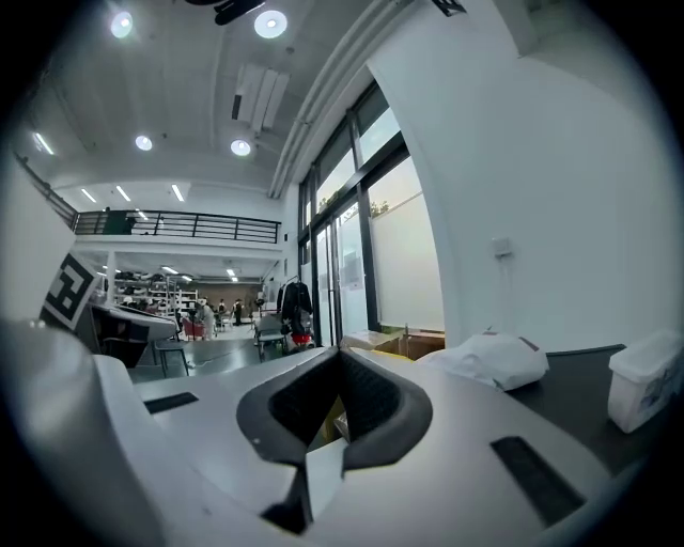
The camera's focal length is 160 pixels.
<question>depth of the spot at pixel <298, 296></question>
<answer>3.08 m.</answer>
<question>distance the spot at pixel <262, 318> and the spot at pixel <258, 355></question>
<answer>0.82 m.</answer>
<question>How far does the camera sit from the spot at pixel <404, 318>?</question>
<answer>1.48 m.</answer>
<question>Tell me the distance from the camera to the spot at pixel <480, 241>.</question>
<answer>0.70 m.</answer>
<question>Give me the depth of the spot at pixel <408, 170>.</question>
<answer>1.47 m.</answer>
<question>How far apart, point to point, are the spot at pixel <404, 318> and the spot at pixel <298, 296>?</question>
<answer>2.15 m.</answer>
